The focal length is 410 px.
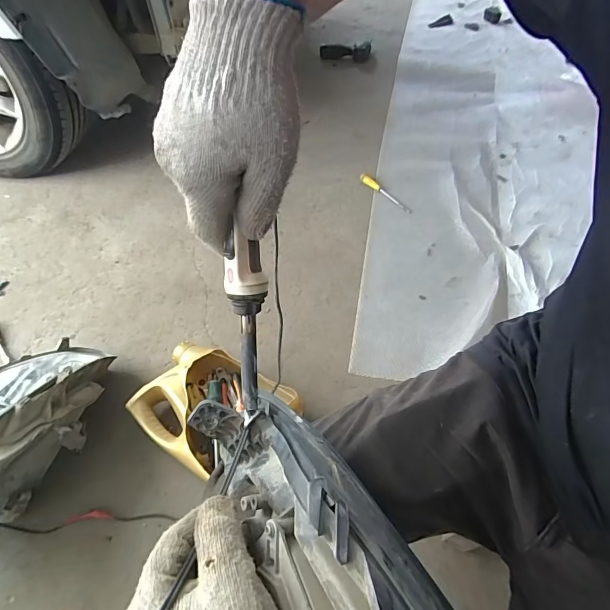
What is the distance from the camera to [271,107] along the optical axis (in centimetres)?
21.2

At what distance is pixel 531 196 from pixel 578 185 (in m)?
0.14

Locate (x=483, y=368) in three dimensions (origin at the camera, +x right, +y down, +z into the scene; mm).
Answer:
(184, 66, 421)

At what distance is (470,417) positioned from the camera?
1.266ft

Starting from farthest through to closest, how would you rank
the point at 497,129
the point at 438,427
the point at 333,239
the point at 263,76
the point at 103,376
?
the point at 497,129 → the point at 333,239 → the point at 103,376 → the point at 438,427 → the point at 263,76

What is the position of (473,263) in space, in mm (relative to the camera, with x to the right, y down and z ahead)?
(416, -102, 1007)

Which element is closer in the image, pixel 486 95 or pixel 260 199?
pixel 260 199

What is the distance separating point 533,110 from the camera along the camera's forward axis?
1405mm

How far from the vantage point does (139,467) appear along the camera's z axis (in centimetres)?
74.9

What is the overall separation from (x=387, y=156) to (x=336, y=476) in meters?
1.20

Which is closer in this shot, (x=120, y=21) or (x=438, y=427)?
(x=438, y=427)

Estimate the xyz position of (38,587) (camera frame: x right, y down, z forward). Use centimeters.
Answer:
(-43.2, 45.9, 66.1)

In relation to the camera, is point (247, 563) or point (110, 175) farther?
point (110, 175)

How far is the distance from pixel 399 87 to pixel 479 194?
607mm

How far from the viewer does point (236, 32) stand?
20.0cm

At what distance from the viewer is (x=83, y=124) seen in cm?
122.5

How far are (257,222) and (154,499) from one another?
65.8cm

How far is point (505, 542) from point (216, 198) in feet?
1.29

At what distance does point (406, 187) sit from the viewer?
1.20 meters

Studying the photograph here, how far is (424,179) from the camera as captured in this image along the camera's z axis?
1218 millimetres

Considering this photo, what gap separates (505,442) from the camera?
36.6 cm

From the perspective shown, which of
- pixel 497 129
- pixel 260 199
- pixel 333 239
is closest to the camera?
pixel 260 199

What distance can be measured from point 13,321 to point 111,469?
51.7 cm
